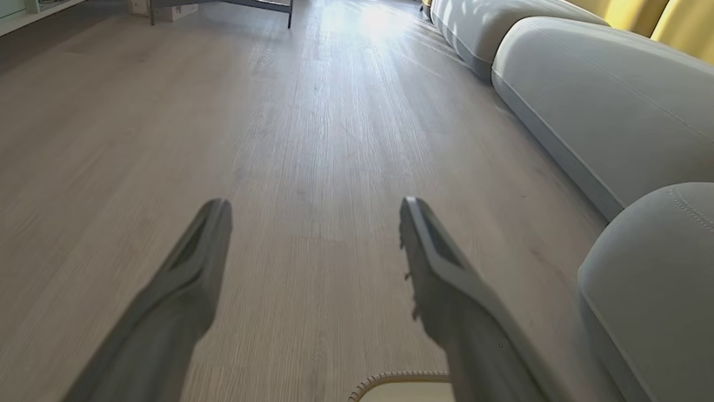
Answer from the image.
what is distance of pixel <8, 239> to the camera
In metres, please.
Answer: 0.768m
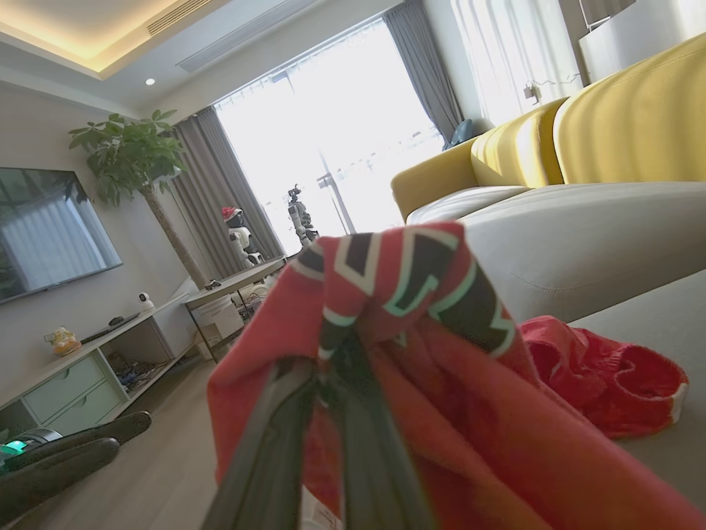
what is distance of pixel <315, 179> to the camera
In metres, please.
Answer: 3.875m
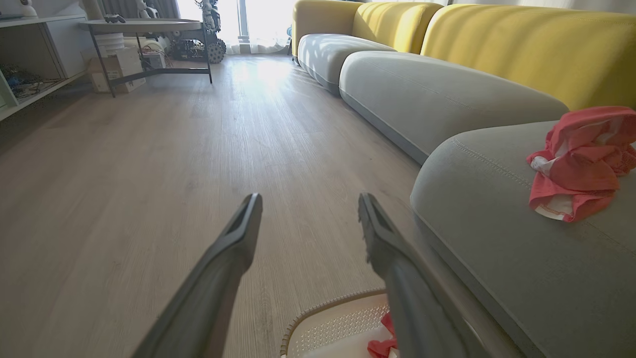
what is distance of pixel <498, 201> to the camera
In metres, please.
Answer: 0.456m
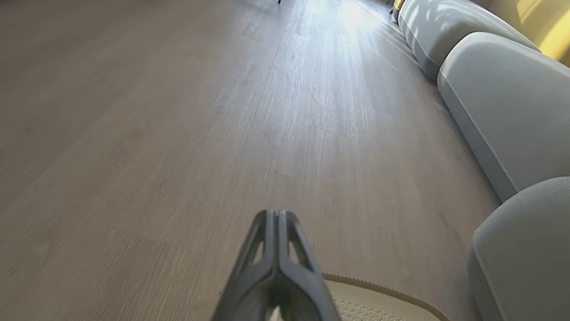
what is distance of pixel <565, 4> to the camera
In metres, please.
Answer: 1.775m
